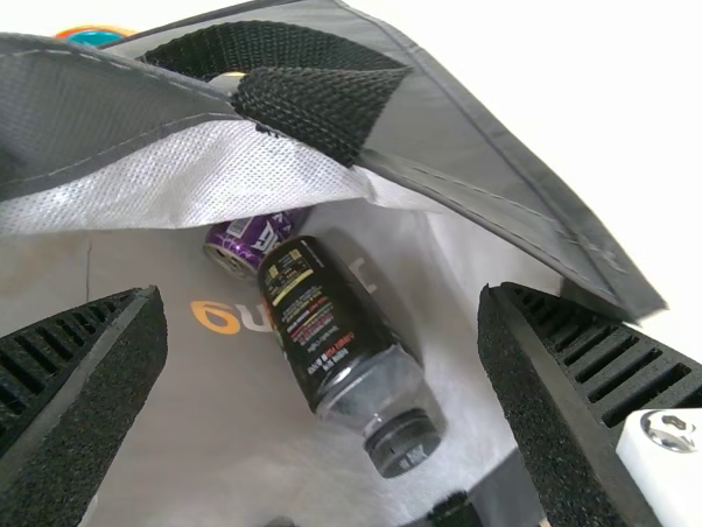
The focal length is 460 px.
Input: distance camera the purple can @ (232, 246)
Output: About 33 cm
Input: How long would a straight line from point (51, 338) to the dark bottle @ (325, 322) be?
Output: About 19 cm
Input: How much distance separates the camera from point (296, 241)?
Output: About 32 cm
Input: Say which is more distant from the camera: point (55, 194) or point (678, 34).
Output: Point (678, 34)
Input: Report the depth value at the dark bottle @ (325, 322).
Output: About 27 cm
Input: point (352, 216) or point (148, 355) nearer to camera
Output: Point (148, 355)
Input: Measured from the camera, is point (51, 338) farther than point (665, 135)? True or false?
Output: False
